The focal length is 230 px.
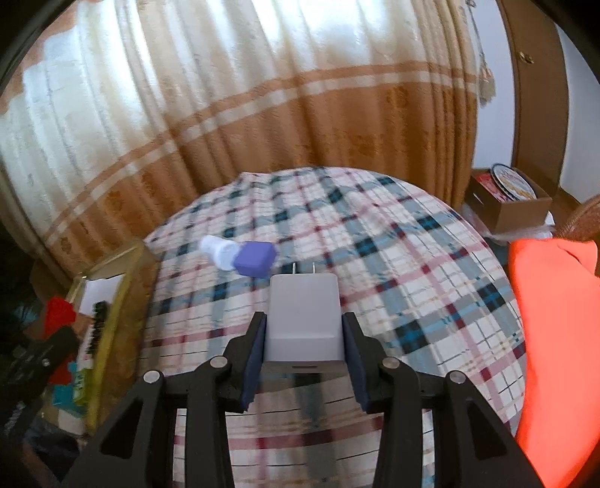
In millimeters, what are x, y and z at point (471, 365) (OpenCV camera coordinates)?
(118, 74, 116)

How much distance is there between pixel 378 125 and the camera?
57.6 centimetres

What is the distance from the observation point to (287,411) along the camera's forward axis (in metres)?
0.140

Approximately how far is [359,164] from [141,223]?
77.7 cm

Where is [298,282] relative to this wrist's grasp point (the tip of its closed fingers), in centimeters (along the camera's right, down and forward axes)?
(-0.3, -2.4, -0.3)

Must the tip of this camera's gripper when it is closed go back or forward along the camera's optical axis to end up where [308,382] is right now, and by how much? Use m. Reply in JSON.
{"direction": "forward", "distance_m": 0.023}

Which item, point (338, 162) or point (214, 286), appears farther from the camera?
point (338, 162)

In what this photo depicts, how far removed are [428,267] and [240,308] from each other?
0.184m

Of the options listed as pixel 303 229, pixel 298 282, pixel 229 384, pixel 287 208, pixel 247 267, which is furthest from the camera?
pixel 287 208

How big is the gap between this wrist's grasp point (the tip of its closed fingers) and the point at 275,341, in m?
0.030

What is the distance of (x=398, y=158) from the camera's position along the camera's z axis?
2.225 ft

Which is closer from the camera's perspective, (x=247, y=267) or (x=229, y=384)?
(x=229, y=384)

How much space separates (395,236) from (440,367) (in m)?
0.139

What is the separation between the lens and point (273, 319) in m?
0.110

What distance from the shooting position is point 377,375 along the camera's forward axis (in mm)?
71

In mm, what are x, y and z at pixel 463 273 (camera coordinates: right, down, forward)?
(143, 13, 168)

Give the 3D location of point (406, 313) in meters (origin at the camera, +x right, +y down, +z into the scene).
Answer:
(0.083, 0.044, 0.167)

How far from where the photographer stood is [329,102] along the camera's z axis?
492mm

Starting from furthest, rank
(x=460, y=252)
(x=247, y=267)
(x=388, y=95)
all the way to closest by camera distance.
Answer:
(x=388, y=95), (x=247, y=267), (x=460, y=252)

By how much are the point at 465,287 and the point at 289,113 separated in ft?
1.642

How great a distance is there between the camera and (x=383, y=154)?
25.49 inches

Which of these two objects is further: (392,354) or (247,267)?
(247,267)

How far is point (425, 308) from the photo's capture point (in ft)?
0.535

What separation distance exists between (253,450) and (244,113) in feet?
2.005

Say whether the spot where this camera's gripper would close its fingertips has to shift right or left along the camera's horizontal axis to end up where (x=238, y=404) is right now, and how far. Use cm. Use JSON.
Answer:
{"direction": "left", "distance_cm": 2.2}

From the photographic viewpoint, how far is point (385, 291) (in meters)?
0.189

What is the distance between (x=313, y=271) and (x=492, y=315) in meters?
0.174
